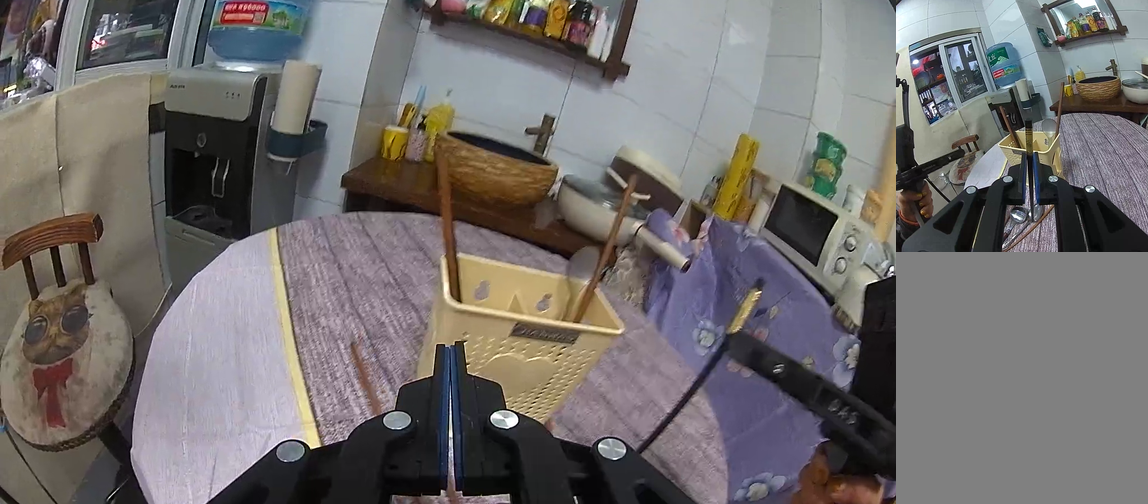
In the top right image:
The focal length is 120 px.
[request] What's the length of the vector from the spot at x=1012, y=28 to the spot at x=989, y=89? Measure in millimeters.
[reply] 655 mm.
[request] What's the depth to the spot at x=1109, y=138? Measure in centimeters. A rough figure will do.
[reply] 36 cm.
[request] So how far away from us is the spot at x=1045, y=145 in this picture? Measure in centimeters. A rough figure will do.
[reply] 29 cm.
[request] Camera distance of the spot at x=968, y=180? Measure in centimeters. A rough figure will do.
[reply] 42 cm.
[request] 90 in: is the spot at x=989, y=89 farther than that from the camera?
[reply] No.
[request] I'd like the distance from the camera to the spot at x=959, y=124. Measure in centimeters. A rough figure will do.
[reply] 95 cm.
